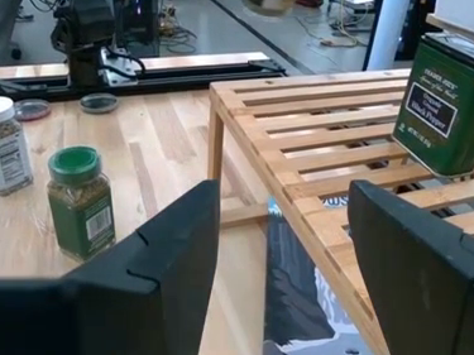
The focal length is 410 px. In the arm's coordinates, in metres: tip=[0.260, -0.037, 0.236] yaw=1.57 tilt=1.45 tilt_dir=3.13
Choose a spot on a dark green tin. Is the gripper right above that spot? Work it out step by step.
Dark green tin: at (463, 73)
Spot straight below the gripper: below the picture
Error right in the picture: about 0.122 m
Error up in the picture: about 0.147 m
Picture right, in the arm's axes = (cos(yaw), sin(yaw)) = (cos(1.57), sin(1.57)) = (0.001, 1.000)
Picture up, in the arm's axes = (-sin(yaw), cos(yaw)) = (-1.000, 0.001)
Move = error right * picture right + error up * picture up = 0.122 * (0.001, 1.000) + 0.147 * (-1.000, 0.001) = (-0.147, 0.122) m
New position = tip + move = (0.260, -0.037) + (-0.147, 0.122) = (0.113, 0.085) m
Length of the move = sqrt((-0.147)^2 + 0.122^2) = 0.191 m
Lined up (within 0.02 m)? 0.191 >= 0.02, so no
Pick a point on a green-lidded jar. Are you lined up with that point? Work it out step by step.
Green-lidded jar: at (80, 200)
Spot straight below the gripper: below the picture
Error right in the picture: about -0.147 m
Error up in the picture: about 0.206 m
Picture right, in the arm's axes = (cos(yaw), sin(yaw)) = (cos(1.57), sin(1.57)) = (0.001, 1.000)
Picture up, in the arm's axes = (-sin(yaw), cos(yaw)) = (-1.000, 0.001)
Move = error right * picture right + error up * picture up = -0.147 * (0.001, 1.000) + 0.206 * (-1.000, 0.001) = (-0.206, -0.147) m
New position = tip + move = (0.260, -0.037) + (-0.206, -0.147) = (0.054, -0.184) m
Length of the move = sqrt((-0.206)^2 + (-0.147)^2) = 0.253 m
Lined up (within 0.02 m)? 0.253 >= 0.02, so no
